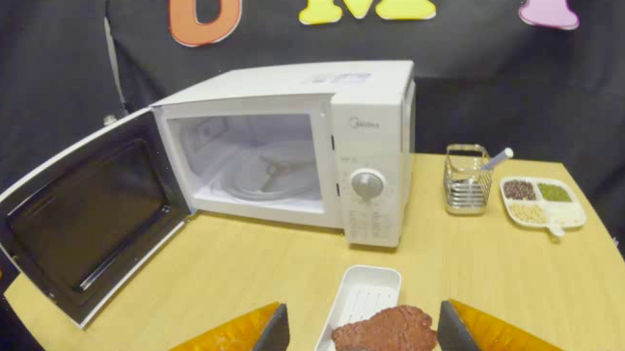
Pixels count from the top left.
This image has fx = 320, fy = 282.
From this vantage point, how far off is the spot at [221, 48]? Use a full sentence. The distance between the lens and the spot at [221, 48] is 83.5cm.
From this vantage point, how far off is the white tray near [366, 295]? Use a full sentence. The distance between the lens and the white tray near [366, 295] is 34.0cm.
From this vantage point, how far off is the spot at [289, 245]? Use a full sentence. The distance between the lens and the spot at [289, 245] is 46.8cm.
From this vantage point, how far off is the brown steak near [390, 335]? Use a full sentence. The distance between the lens and the brown steak near [390, 335] is 23.0cm.
From this vantage point, how far off is the spot at [412, 254]? Use a full sentence. The distance between the lens and the spot at [412, 254] is 41.7cm.
From this vantage point, how far off is the table near [273, 276]? Use a full sentence. The distance between the lens and the table near [273, 276] is 40.8cm.
